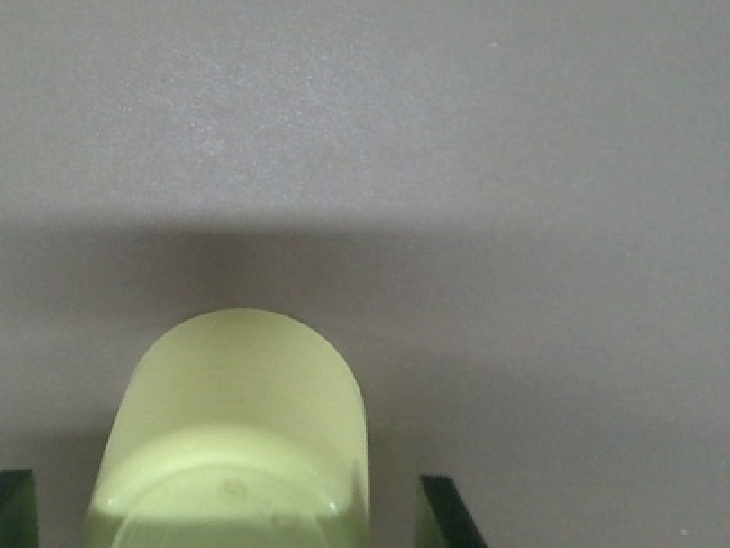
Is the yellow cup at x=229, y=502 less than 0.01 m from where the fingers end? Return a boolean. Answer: false
